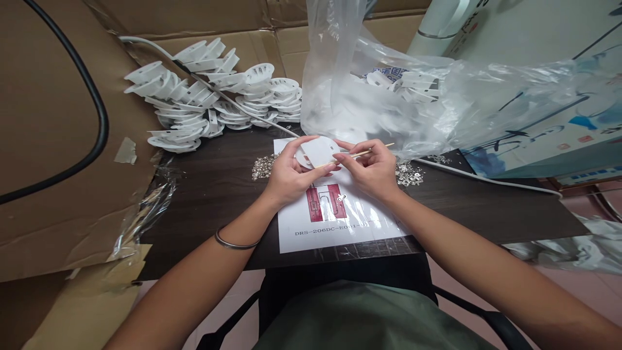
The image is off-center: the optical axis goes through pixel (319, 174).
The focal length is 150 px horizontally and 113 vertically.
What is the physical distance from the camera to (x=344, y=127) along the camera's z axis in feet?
1.095

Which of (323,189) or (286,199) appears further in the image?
(323,189)

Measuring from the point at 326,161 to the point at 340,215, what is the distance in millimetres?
121

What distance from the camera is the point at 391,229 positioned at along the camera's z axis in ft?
0.799

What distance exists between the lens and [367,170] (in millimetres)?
214

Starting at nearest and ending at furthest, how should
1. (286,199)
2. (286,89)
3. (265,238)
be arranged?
(286,199) < (265,238) < (286,89)

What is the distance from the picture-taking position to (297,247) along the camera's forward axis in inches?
9.17

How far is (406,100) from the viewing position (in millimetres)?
331

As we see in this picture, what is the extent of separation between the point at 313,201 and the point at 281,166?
0.105m

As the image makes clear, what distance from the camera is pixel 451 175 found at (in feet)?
0.971

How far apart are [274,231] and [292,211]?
49 mm

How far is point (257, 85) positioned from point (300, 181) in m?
0.265

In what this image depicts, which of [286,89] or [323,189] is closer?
[323,189]

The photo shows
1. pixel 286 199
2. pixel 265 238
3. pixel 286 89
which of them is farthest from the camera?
pixel 286 89

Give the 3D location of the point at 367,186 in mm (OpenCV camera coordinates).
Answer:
(69, 23, 220)

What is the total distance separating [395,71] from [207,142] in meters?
0.483

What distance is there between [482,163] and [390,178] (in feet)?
0.702

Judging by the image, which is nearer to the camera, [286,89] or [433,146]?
[433,146]

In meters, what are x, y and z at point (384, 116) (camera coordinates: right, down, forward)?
(0.143, -0.169, 0.337)

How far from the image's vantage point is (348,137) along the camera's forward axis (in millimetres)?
335

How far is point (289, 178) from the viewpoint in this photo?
0.673ft

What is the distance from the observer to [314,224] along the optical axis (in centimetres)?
25.0

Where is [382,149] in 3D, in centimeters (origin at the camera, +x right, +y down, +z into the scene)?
(8.6, -4.5, 20.8)
